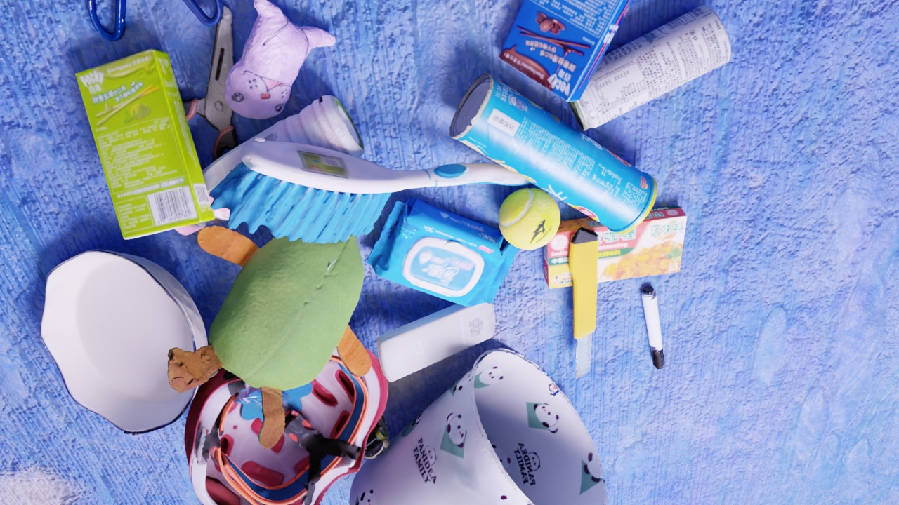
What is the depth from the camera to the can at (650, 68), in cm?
60.7
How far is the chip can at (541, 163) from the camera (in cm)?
64.4
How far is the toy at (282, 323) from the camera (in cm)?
64.3
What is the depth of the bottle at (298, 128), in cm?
62.1
